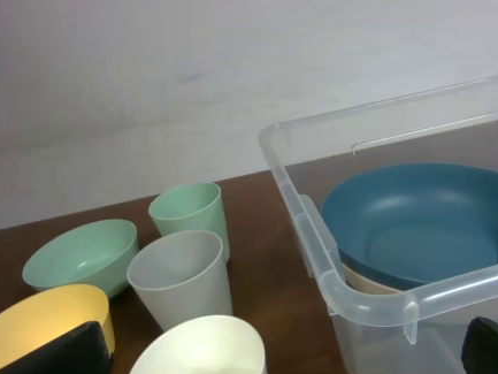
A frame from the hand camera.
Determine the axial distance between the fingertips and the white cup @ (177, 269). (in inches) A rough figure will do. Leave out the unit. 8
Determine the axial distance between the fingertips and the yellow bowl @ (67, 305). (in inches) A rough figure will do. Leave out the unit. 8
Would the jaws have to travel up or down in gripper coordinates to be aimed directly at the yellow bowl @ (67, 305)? down
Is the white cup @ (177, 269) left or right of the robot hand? left
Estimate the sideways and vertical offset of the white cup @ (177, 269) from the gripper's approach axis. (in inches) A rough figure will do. 4 to the left, 5 down
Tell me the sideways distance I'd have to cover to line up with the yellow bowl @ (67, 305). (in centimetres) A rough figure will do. 20 to the left
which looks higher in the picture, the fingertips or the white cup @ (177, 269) the white cup @ (177, 269)
